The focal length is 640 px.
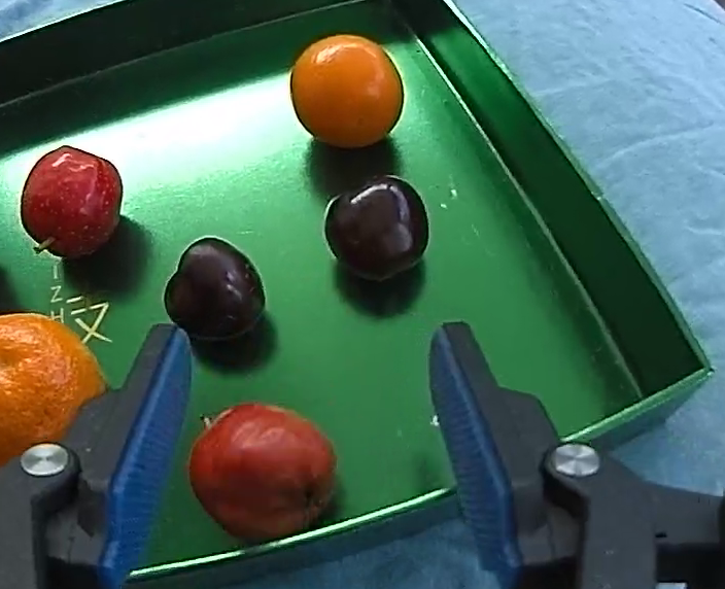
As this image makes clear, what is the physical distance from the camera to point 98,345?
18.1cm

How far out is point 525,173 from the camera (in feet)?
0.650

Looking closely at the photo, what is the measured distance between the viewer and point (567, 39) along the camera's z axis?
0.234 metres

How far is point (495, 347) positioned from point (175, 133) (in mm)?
140

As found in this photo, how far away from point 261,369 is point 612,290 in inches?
3.95

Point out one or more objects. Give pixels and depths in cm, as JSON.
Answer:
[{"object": "green tray", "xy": [545, 143], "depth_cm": 18.0}]

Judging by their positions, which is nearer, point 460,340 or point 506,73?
point 460,340

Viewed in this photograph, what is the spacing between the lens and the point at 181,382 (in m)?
0.109

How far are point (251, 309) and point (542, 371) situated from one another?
8.2cm

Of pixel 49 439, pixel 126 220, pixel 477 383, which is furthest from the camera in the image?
pixel 126 220

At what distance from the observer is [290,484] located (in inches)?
5.14

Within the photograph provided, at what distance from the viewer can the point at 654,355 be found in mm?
156

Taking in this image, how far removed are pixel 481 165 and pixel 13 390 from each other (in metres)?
0.159

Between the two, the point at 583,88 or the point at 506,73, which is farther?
the point at 583,88

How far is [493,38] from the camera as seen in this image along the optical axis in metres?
0.239

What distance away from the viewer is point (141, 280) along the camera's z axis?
193 millimetres

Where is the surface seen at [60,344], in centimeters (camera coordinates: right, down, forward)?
(-7.5, 1.5, 14.6)

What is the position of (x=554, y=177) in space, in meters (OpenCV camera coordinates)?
(0.058, -0.033, 0.181)
